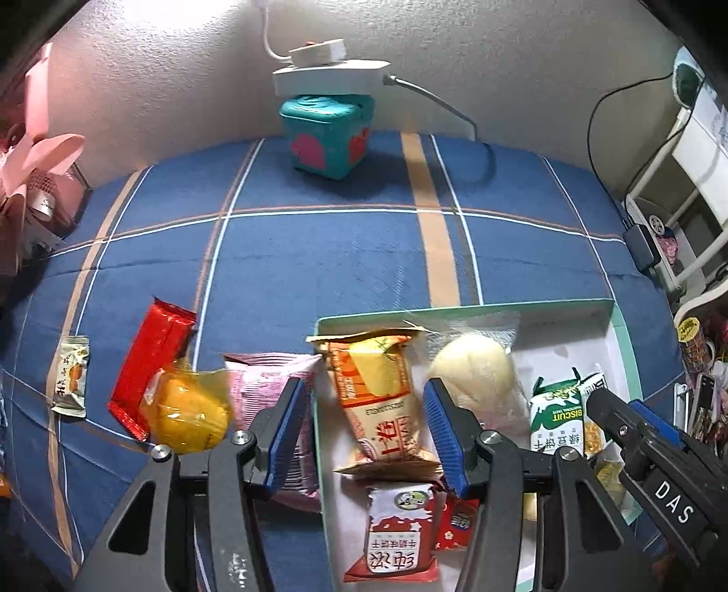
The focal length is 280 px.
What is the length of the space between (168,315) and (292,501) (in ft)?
0.581

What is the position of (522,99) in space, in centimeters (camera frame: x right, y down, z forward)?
(22.4, -29.8, 25.8)

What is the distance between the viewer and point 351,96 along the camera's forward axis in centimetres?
21.3

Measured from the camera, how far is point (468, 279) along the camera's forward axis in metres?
0.227

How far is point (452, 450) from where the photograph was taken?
7.4 centimetres

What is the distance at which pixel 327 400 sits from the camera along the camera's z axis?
18.3 centimetres

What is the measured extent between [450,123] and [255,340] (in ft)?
1.206

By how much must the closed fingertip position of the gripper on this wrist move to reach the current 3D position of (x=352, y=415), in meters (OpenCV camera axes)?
(-0.005, 0.020, 0.012)

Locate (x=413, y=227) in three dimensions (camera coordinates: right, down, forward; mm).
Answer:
(47, -79, 249)

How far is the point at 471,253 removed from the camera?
239 mm

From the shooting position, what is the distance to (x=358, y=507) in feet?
0.508

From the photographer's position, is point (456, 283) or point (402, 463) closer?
point (402, 463)

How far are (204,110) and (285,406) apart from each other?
1.298 ft

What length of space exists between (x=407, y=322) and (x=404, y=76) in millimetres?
308

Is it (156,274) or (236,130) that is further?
(236,130)

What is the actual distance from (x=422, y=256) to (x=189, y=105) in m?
0.369

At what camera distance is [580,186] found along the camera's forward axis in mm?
314

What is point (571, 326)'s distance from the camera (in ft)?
0.699

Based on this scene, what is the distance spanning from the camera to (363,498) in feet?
0.518

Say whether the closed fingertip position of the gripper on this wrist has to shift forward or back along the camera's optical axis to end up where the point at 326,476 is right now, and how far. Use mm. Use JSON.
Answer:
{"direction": "forward", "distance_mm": 24}

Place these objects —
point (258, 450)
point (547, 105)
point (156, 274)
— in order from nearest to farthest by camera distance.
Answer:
point (258, 450) < point (156, 274) < point (547, 105)

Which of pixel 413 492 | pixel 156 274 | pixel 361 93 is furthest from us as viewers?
pixel 156 274

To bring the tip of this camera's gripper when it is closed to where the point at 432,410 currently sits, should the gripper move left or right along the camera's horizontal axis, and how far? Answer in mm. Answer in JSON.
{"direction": "right", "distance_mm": 27}

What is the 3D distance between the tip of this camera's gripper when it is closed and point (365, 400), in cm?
1.7

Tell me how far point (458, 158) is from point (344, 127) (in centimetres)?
16.7

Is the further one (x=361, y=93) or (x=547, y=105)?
(x=547, y=105)

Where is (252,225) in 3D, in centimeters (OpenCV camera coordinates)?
(-10.6, -8.3, 24.7)
